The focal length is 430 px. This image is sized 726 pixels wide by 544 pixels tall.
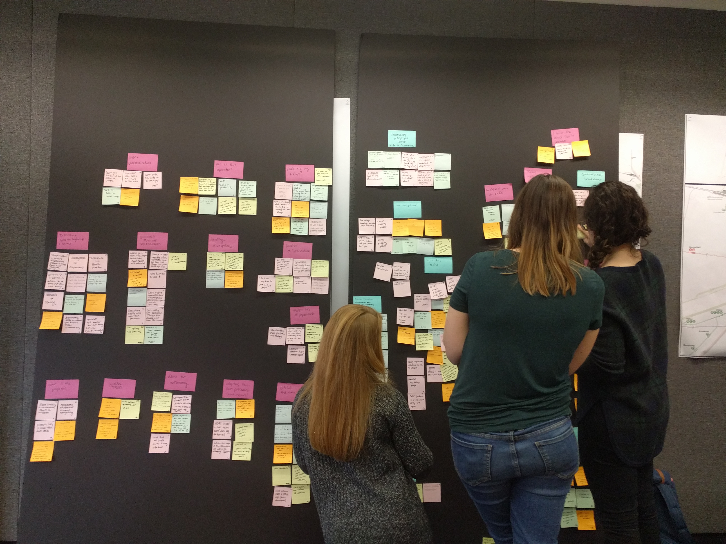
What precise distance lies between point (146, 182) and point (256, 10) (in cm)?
101

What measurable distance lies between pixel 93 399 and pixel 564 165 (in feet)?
8.20

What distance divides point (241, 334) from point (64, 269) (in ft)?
2.88

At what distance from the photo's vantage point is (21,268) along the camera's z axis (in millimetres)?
2068

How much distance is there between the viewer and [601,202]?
1.39 m

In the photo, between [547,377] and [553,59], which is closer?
[547,377]

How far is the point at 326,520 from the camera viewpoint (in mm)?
1198

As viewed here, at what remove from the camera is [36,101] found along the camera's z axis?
2082 millimetres

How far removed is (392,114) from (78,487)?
7.39 ft

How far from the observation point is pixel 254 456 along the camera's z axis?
1.98 metres

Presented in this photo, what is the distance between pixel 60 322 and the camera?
198 cm

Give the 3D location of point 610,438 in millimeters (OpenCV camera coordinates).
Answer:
(758, 509, 1306)

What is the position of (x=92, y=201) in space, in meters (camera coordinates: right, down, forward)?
(-1.27, -0.33, 2.00)

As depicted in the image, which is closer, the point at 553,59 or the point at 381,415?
the point at 381,415

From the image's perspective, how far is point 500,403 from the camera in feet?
3.77

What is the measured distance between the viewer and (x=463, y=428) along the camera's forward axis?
1.20m

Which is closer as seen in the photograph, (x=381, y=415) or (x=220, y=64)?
(x=381, y=415)

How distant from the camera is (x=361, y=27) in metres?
2.15

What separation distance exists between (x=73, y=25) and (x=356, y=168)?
1.50 meters

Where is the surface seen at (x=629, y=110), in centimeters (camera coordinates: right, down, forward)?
(141, -85, 225)

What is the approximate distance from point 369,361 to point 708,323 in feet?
6.76
